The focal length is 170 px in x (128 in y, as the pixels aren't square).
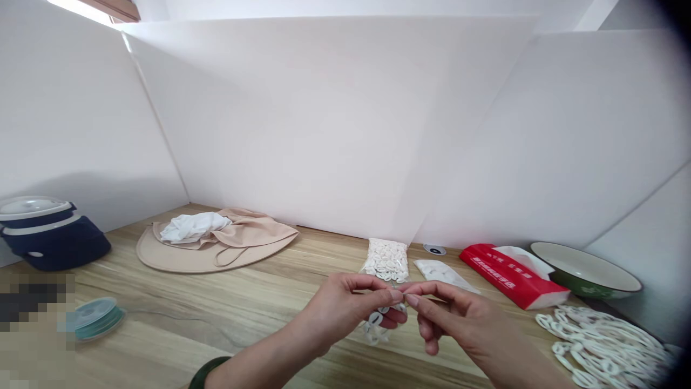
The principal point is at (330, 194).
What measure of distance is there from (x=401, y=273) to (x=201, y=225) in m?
0.512

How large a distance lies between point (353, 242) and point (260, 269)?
25.0 centimetres

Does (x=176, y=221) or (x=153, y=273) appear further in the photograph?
(x=176, y=221)

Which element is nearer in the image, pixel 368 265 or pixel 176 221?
pixel 368 265

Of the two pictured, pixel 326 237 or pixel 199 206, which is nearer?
pixel 326 237

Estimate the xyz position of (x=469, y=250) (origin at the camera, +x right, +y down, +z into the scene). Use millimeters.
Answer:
(362, 193, 442)

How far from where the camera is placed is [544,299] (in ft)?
1.018

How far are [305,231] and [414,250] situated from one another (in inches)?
12.82

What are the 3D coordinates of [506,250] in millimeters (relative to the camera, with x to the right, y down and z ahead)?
(408, 173, 393)

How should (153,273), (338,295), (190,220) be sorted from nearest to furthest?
(338,295)
(153,273)
(190,220)

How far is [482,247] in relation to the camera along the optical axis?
43.3 cm

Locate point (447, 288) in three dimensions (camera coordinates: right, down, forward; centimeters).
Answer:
(13.2, 14.1, 19.2)

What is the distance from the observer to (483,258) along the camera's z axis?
0.413m

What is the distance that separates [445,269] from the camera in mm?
390

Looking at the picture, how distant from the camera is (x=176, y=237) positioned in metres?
0.412

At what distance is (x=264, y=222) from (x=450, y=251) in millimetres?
552

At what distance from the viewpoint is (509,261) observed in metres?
0.377

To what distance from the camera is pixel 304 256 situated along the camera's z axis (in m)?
0.425

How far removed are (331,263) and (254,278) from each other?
0.549 ft

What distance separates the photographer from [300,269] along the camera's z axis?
14.95 inches

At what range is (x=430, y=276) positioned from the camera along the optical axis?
383 millimetres

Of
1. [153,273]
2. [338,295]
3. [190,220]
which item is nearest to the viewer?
[338,295]

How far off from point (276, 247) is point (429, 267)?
0.374 m
